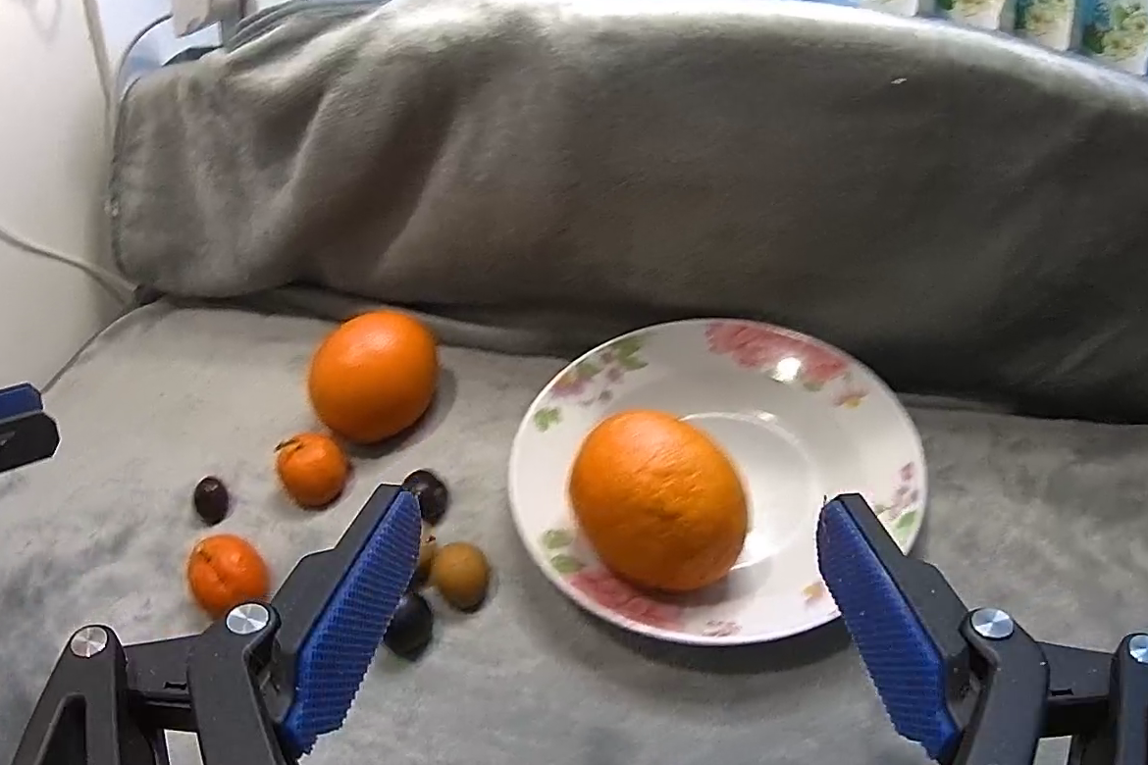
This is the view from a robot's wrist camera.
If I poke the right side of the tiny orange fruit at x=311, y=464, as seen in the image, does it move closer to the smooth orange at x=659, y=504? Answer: no
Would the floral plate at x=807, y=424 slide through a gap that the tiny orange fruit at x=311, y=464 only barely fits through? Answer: no
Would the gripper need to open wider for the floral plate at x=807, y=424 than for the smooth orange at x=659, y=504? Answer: yes
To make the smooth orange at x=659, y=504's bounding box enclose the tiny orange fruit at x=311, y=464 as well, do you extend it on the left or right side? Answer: left
